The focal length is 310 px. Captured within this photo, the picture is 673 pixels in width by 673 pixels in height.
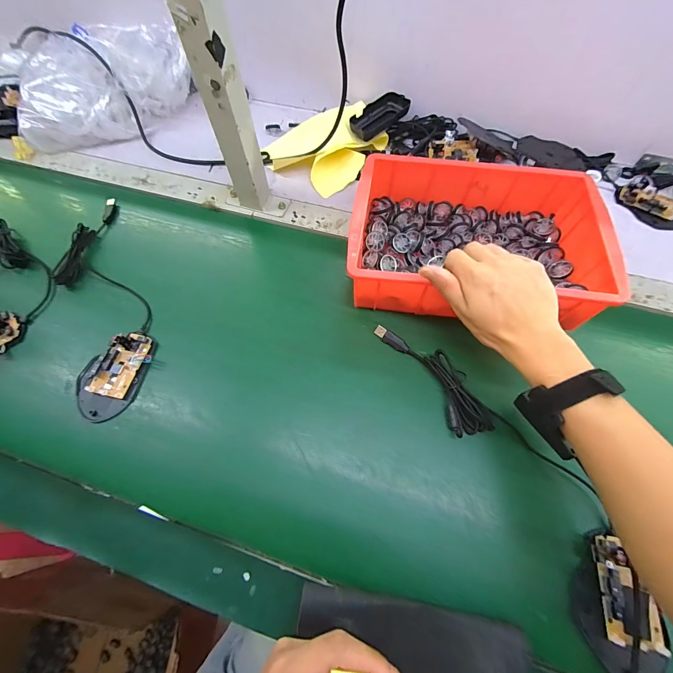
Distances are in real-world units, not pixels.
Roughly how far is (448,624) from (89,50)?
2.988 feet

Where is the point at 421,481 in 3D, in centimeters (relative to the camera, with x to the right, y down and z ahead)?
(8.8, 15.1, 32.7)

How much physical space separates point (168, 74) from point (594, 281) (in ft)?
2.395

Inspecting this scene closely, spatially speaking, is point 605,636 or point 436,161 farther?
point 436,161

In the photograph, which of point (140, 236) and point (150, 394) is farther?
point (140, 236)

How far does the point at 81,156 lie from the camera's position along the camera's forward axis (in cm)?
54.6

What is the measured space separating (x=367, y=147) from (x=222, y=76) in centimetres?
26.8

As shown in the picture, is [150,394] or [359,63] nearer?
[150,394]

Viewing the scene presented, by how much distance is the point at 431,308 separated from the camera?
388 mm

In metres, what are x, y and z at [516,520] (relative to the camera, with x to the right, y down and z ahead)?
(0.178, 0.182, 0.311)

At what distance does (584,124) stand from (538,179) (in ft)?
0.665

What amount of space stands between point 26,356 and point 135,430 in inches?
7.41

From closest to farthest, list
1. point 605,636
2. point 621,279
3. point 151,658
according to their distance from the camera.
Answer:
point 605,636 → point 621,279 → point 151,658

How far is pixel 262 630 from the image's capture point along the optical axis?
274 mm

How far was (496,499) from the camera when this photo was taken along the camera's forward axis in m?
0.320

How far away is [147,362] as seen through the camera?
0.383m

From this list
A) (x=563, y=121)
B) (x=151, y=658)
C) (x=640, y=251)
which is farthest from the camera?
(x=151, y=658)

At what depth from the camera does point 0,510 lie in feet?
1.072

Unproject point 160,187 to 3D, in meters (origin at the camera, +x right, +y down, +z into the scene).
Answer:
(-0.291, -0.247, 0.521)

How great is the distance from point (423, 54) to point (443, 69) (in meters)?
0.038

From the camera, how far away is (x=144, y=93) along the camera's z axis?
0.554 meters

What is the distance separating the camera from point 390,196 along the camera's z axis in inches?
18.16

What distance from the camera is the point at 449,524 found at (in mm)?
314
